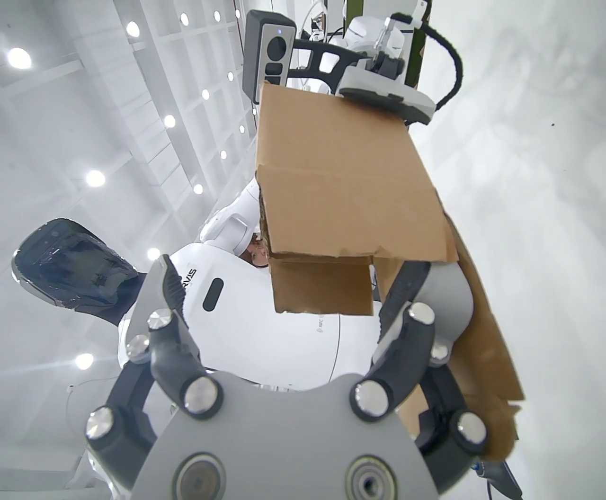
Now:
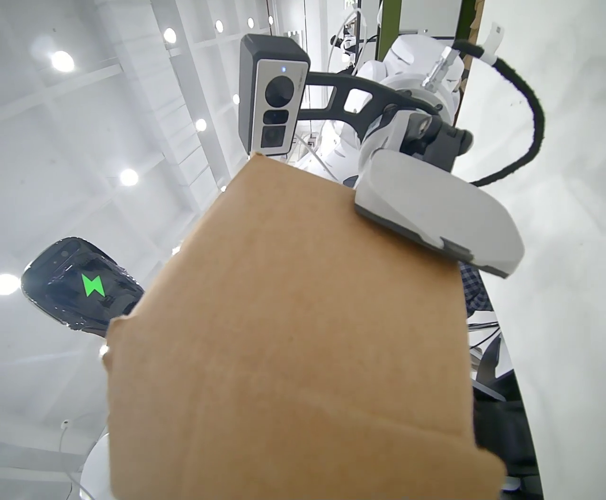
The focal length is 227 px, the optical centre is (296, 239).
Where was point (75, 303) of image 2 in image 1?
[68, 282]
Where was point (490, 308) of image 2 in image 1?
hidden
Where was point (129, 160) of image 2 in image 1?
[95, 161]
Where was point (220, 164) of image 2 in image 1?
[192, 162]
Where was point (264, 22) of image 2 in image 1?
[231, 15]
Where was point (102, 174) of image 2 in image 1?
[66, 176]
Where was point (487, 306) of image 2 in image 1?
hidden
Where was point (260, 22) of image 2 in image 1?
[226, 15]
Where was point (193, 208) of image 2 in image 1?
[166, 208]
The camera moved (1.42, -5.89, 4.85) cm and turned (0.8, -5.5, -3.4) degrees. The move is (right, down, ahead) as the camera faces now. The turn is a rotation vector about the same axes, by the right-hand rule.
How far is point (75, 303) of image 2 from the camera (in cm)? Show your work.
In image 1: (68, 282)
Lens distortion: too large to triangulate
Depth by eye ≈ 41.0 cm
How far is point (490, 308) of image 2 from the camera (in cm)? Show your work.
In image 1: hidden, so can't triangulate
Depth by eye ≈ 56.1 cm
